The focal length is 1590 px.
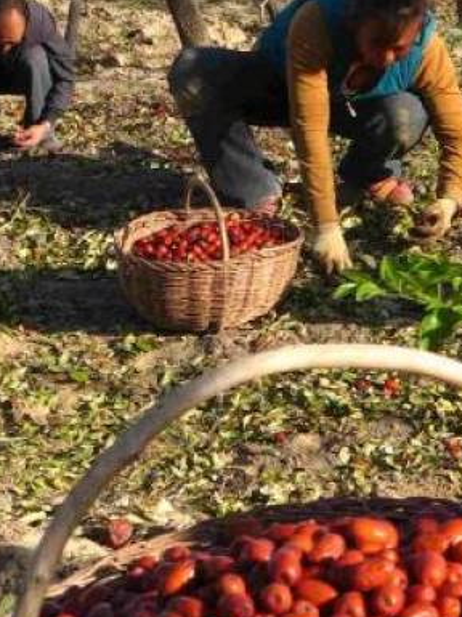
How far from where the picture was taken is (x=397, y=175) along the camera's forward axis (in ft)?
21.1

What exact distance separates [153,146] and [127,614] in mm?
5569

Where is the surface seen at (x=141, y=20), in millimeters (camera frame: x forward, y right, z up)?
(11405, -644, 2090)

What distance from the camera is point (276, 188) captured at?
634 centimetres

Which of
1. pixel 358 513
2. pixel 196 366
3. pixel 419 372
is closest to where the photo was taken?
pixel 419 372

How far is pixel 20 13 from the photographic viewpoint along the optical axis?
7251 mm

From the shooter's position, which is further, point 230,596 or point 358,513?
point 358,513

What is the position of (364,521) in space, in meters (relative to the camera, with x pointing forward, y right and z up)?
(2.56, 0.21, -0.34)

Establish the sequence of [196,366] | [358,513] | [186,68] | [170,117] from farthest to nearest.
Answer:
[170,117] > [186,68] > [196,366] > [358,513]

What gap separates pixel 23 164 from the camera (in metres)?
7.66

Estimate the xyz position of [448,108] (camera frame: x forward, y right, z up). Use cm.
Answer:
(550, 76, 70)

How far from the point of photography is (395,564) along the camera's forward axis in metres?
2.46

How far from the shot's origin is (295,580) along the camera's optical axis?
2.42m

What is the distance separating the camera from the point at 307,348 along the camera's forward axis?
2.32m

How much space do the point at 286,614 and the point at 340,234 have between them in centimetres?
335

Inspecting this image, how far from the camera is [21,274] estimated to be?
20.5 ft

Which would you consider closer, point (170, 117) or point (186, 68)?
point (186, 68)

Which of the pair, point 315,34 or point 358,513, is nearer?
point 358,513

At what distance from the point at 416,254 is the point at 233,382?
3313 millimetres

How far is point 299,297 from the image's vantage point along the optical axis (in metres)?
5.76

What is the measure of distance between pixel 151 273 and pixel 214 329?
0.30m

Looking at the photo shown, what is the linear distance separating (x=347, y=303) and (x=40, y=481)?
1653 millimetres

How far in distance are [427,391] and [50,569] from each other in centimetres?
288
